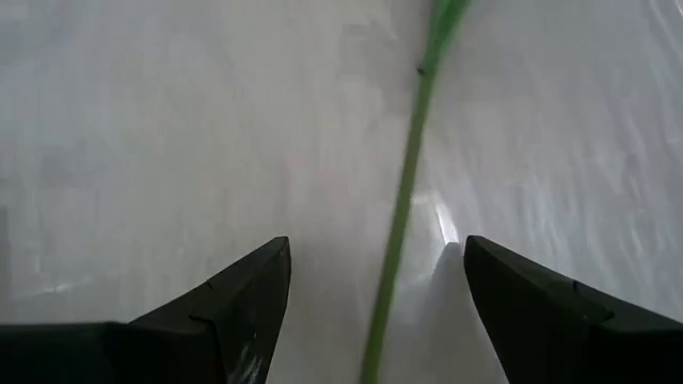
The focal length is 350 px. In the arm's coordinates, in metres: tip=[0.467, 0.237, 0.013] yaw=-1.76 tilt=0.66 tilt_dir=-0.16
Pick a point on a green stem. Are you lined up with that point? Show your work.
Green stem: at (406, 213)
Spot straight below the gripper: (377, 256)
Gap right in the picture: about 0.010 m
Gap up in the picture: about 0.015 m
Picture right, in the arm's axes = (cos(yaw), sin(yaw)) = (cos(-1.76), sin(-1.76)) = (-0.188, -0.982)
Picture up, in the arm's axes = (-sin(yaw), cos(yaw)) = (0.982, -0.188)
Move = gap right * picture right + gap up * picture up = 0.010 * (-0.188, -0.982) + 0.015 * (0.982, -0.188) = (0.013, -0.013) m
New position = tip + move = (0.467, 0.237) + (0.013, -0.013) = (0.480, 0.224) m
Distance to move = sqrt(0.013^2 + (-0.013)^2) = 0.018 m
Lined up (within 0.02 m)? 0.018 < 0.02, so yes
